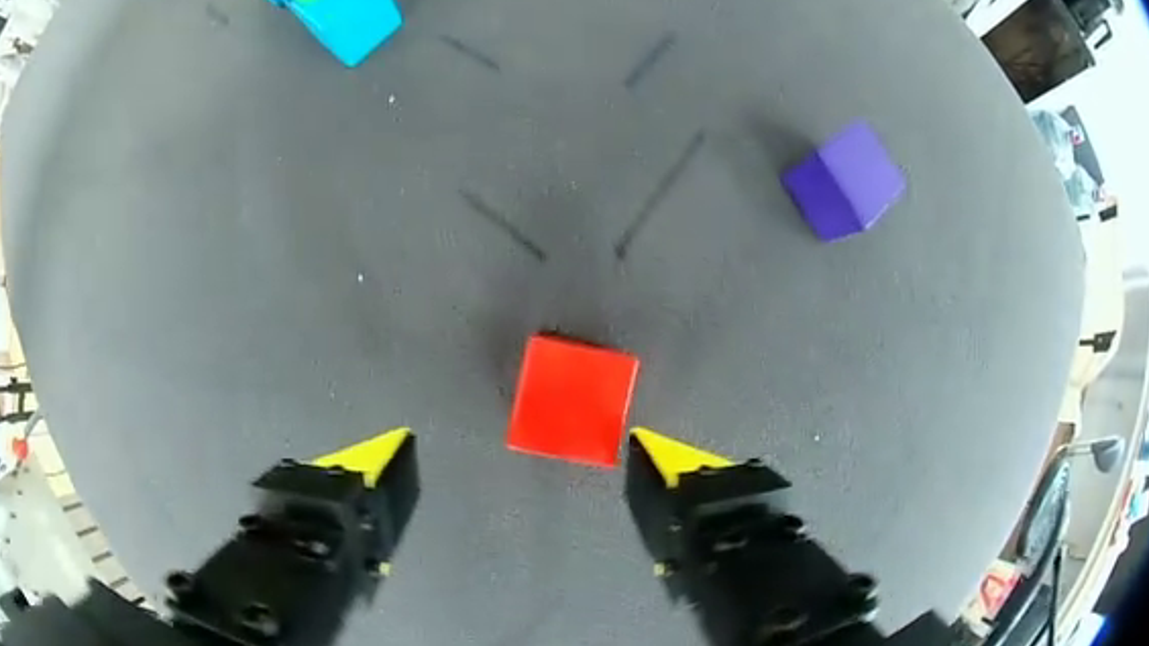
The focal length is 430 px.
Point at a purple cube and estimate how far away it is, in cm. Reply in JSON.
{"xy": [844, 178], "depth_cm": 10.7}
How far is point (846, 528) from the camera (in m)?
0.12
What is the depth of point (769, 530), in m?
0.06
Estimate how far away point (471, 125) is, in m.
0.14
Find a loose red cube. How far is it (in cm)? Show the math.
Pixel: (575, 398)
Endpoints: (516, 390), (628, 412)
Apparent span = sqrt((628 - 516)**2 + (412 - 390)**2) = 114 px
Real span ~ 2.9 cm
Depth = focal length * real span / apparent span = 430 * 2.9 / 114 = 10.9 cm
